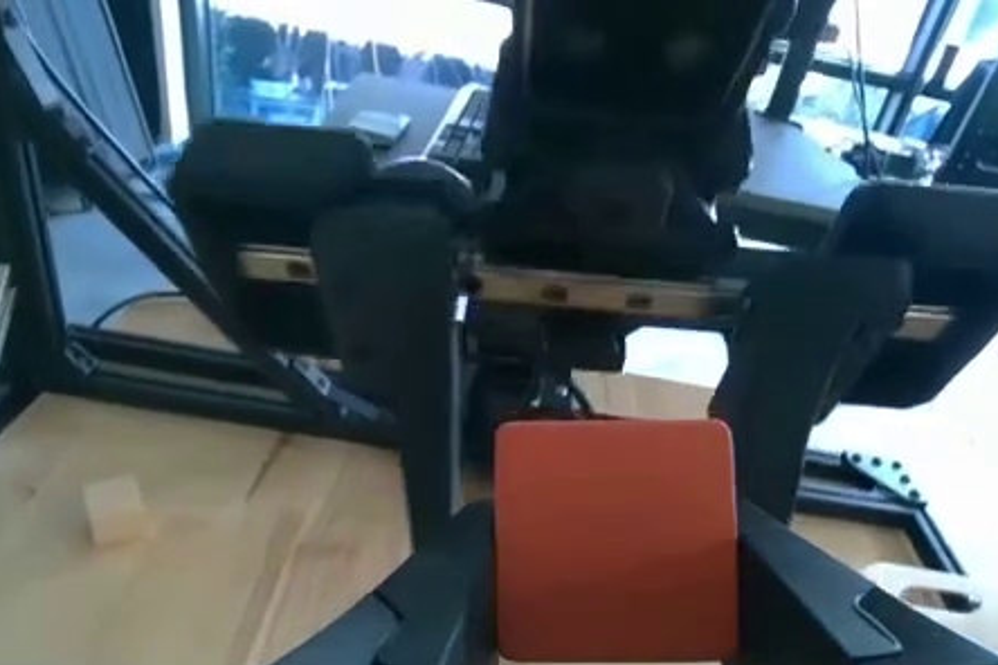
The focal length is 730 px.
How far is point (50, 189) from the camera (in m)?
0.505
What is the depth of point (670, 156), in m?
0.164
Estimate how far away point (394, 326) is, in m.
0.155
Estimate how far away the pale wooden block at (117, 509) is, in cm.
47.2
